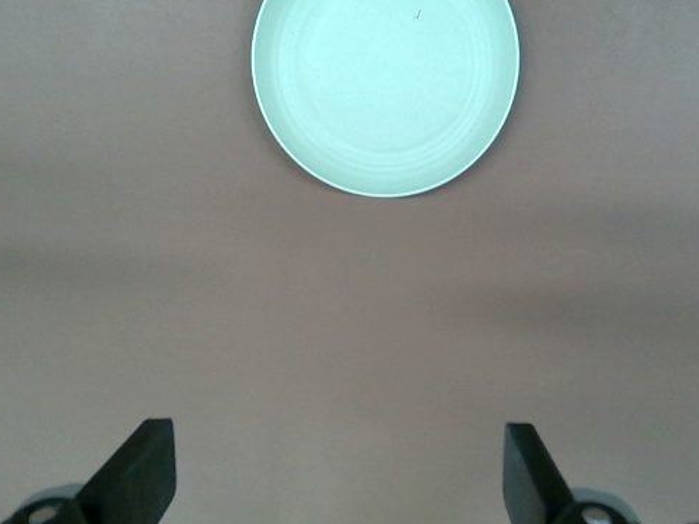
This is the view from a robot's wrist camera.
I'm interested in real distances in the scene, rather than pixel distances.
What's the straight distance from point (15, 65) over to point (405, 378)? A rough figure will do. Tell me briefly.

Somewhere around 0.47 metres.

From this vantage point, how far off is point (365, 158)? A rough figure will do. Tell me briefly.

Looks like 0.50 metres.

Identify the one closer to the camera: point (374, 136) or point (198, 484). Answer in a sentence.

It's point (374, 136).

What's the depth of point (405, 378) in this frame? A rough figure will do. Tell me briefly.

Roughly 0.58 metres from the viewpoint.

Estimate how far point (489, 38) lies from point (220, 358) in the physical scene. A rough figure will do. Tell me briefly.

Estimated: 0.40 metres.

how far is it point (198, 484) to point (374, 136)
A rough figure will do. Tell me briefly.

Around 0.43 metres.

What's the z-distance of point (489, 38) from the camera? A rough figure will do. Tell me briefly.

Looks like 0.46 metres.

